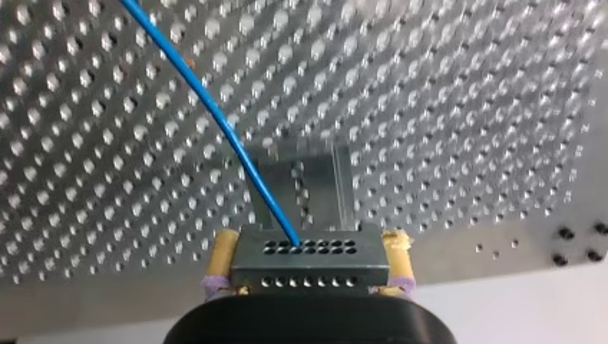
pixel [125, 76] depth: 26.4cm
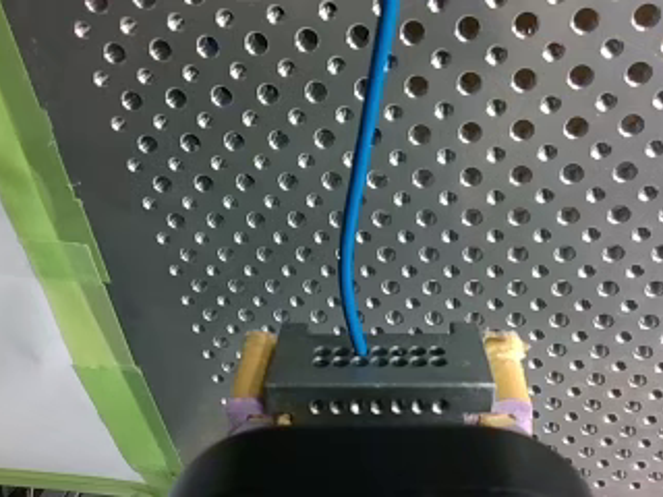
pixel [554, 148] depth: 24.6cm
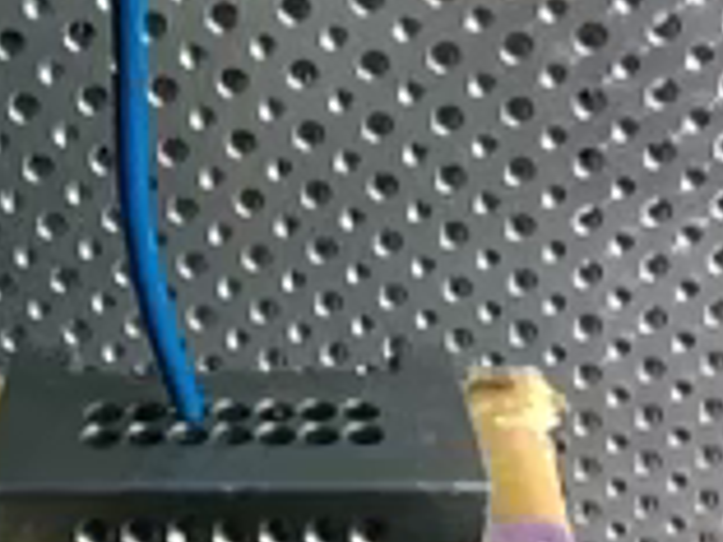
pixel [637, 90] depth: 40.5cm
